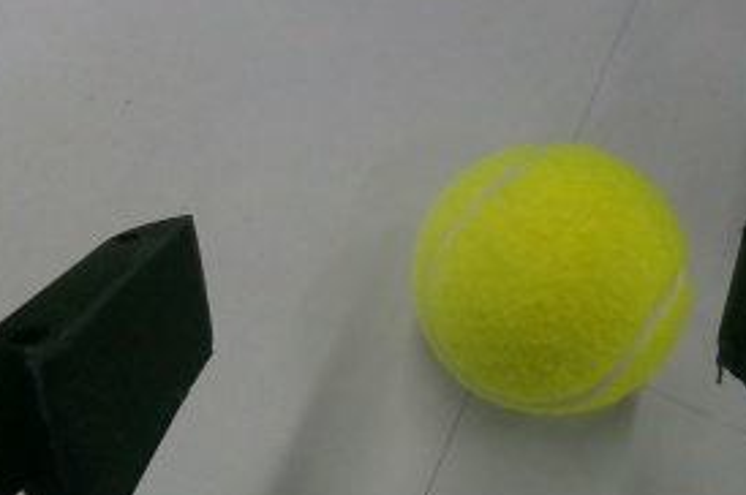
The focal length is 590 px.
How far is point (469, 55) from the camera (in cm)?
21.9
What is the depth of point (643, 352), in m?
0.13
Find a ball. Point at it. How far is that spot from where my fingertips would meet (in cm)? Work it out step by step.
Where the fingertips would meet: pixel (453, 271), depth ≈ 10.8 cm
Ball: pixel (551, 278), depth ≈ 11.8 cm
Ahead = object depth - fingertip depth = 11.8 - 10.8 = 1.0 cm
Right of the fingertips ≈ 2.0 cm
Down from the fingertips ≈ 0.1 cm
Straight-line distance = √(ahead² + right² + down²) = √(1.0² + 2.0² + 0.1²) = 2.2 cm
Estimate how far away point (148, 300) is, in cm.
7.9
